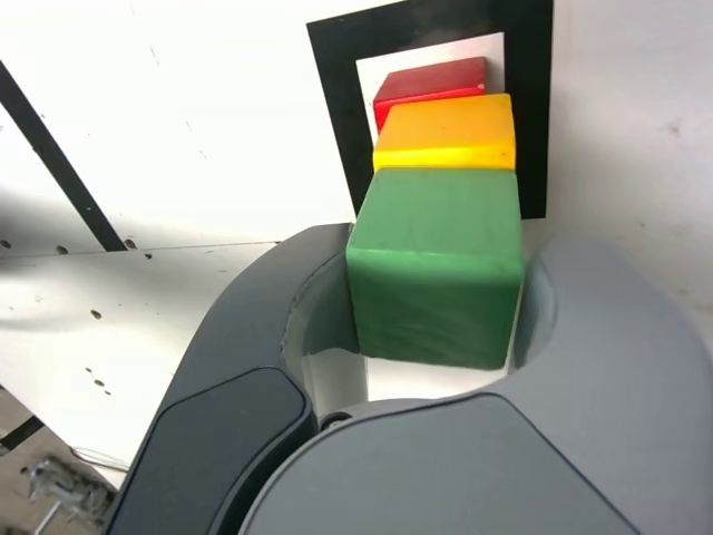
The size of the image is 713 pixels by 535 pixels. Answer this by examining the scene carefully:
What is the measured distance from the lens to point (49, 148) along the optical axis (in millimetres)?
259

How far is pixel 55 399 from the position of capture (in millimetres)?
486

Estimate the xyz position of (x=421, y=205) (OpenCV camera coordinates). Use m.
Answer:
(0.017, -0.016, 0.108)

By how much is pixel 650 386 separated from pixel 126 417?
1.723ft

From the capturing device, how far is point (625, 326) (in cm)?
7.2

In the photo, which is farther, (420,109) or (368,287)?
(420,109)

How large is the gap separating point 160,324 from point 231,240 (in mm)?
124

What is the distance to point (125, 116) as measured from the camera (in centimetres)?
23.3

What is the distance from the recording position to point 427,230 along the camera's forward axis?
0.330ft

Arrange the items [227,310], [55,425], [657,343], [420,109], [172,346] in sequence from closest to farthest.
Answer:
[657,343] < [227,310] < [420,109] < [172,346] < [55,425]

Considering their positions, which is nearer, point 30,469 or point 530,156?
point 530,156

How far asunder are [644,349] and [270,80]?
0.189m

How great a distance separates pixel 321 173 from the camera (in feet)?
0.749

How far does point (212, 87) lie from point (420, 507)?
21.3 cm

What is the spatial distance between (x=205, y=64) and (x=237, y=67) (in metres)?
0.016

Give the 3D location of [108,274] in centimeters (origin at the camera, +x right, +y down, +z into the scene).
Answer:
(-18.2, 0.5, 32.2)

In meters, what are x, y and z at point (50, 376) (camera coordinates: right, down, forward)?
(-0.317, 0.113, 0.452)

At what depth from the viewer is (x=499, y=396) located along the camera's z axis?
62 millimetres

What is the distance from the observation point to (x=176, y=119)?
0.227 metres

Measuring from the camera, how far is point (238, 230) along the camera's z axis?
26.6 cm

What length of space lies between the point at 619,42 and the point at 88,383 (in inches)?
20.04

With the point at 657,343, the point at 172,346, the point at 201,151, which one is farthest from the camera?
the point at 172,346

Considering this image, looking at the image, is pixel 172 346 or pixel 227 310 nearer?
pixel 227 310
